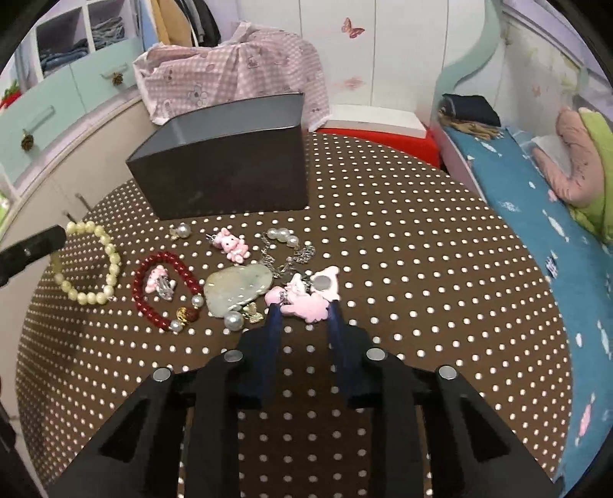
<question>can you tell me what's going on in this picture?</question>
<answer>a black gripper is reaching over a polka dot table with beaded bracelets, small pink trinkets and a dark box on it, with a bed off to the right.</answer>
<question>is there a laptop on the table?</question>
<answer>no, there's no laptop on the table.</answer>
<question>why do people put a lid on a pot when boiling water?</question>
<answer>to trap heat so it boils faster</answer>
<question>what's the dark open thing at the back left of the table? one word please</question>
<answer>box</answer>
